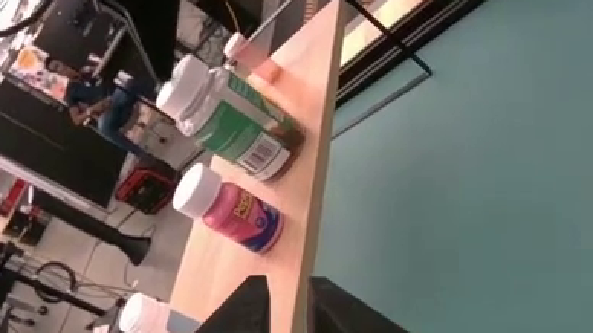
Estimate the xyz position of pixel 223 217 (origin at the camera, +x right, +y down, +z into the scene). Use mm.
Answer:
(-53, 37, 353)

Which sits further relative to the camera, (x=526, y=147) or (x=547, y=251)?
(x=526, y=147)

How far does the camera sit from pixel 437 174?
50.2cm

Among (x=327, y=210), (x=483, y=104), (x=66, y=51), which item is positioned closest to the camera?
(x=483, y=104)

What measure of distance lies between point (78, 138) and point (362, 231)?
3.82 m

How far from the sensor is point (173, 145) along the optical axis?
398.9cm

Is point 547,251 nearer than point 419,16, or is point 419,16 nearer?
point 547,251

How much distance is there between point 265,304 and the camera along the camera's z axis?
8.8cm

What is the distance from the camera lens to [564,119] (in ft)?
1.39

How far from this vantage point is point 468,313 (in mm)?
396

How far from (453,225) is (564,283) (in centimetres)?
11.4

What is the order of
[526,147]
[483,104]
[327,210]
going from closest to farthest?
[526,147], [483,104], [327,210]

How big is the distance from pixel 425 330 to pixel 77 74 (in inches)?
147.75

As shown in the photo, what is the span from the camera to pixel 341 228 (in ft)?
1.90

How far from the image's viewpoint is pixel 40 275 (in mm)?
3152

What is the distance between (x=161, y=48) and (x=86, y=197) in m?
3.81

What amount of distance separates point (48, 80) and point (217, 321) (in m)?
4.24

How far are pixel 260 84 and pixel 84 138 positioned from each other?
3720 mm

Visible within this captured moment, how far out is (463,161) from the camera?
48.6cm

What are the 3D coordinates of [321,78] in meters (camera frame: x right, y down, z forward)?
(0.021, -0.079, 0.462)

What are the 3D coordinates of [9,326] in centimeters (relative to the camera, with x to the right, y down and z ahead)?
(-203.7, 112.9, 322.5)

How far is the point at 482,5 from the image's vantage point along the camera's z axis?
1.928ft

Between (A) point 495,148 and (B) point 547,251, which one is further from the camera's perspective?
(A) point 495,148
